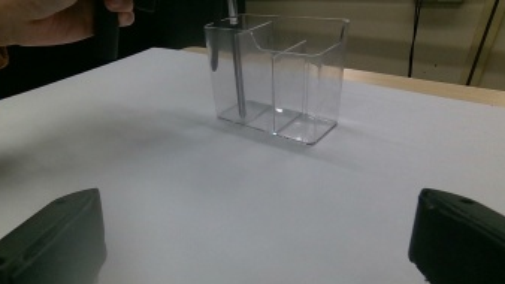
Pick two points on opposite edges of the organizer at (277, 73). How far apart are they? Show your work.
Real span ≈ 13.1 cm
Edges: (211, 73), (341, 82)
Span in the image = √((341 - 211)² + (82 - 73)²) = 130 px
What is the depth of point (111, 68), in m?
0.593
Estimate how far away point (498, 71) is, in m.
1.167
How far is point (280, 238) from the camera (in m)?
0.220
